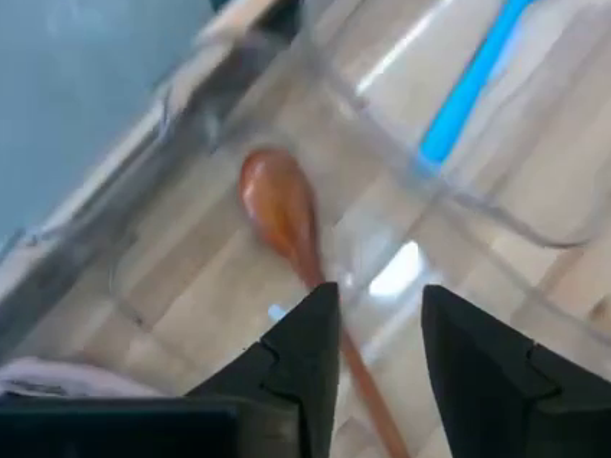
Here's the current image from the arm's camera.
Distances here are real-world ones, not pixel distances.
Distance between the spot at pixel (309, 221) and the spot at pixel (140, 199) please
Roughly 4.0 inches in a straight line.
How far away does the spot at pixel (239, 258) sit from the point where this was shot?
11.6 inches.
How far off is the spot at pixel (564, 251) from whoever took this picture?
It's 12.2 inches away.
how far away is the spot at pixel (209, 363) from the camera in this shot
I'd say 11.7 inches.
Calculate the distance from the spot at pixel (564, 251) to the spot at pixel (239, 258).
8.7 inches
How far is the spot at pixel (381, 45) away from the spot at pixel (539, 189)?
It comes to 5.7 inches.
Give the depth of the spot at pixel (381, 45) relative to the camera.
Close to 11.8 inches.
How far back from the lens is the spot at pixel (539, 189)?
Looks like 12.1 inches.
